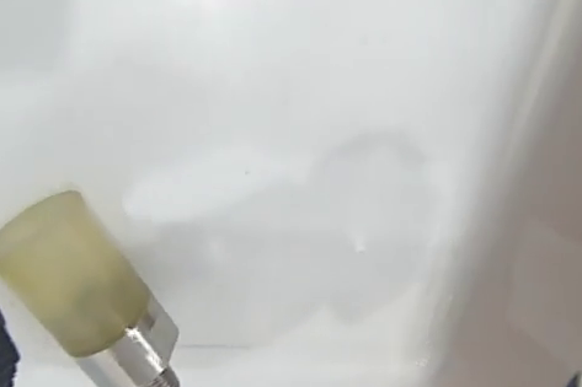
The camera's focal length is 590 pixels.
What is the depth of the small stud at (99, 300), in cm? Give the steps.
Actual span ≈ 2.5 cm
Endpoints: (55, 339), (135, 270)
Apparent span = √((135 - 55)² + (339 - 270)²) = 106 px
Distance = focal length · actual span / apparent span = 590 · 2.5 / 106 = 13.9 cm
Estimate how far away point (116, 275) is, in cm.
14.9
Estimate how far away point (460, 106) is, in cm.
16.9
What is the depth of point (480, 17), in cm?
15.9
